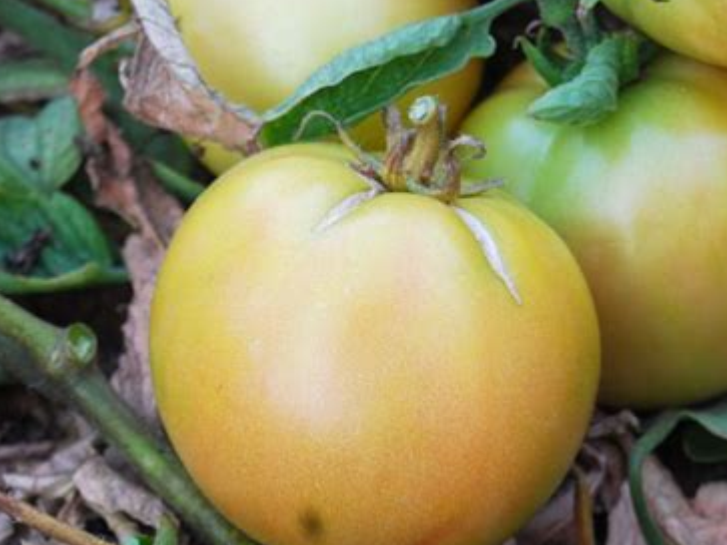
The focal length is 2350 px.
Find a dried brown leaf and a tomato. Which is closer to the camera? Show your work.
Dried brown leaf: at (141, 247), depth ≈ 42.4 cm
Tomato: at (371, 365), depth ≈ 33.5 cm
Compare the depths: 33.5 < 42.4
Closer to the camera: tomato
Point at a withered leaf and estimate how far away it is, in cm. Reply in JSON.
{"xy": [177, 77], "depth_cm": 37.9}
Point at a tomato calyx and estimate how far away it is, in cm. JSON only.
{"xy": [423, 173], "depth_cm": 35.2}
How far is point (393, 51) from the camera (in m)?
0.366
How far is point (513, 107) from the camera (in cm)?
39.1
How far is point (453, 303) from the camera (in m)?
0.337
